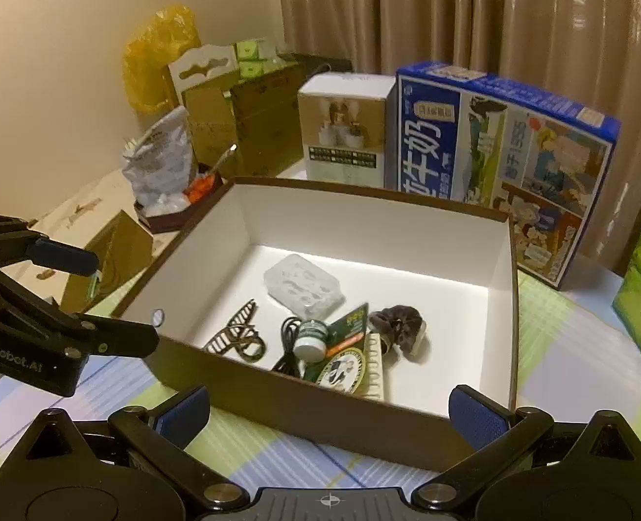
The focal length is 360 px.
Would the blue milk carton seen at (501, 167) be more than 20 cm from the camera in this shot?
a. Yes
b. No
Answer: a. Yes
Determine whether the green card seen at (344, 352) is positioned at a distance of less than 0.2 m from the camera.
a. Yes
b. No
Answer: b. No
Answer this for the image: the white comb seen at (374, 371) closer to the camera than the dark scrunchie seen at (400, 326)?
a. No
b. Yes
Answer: b. Yes
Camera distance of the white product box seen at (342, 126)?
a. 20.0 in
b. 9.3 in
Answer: a. 20.0 in
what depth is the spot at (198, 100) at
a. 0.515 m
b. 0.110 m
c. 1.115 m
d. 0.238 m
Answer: c. 1.115 m
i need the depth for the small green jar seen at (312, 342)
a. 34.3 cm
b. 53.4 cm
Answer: a. 34.3 cm
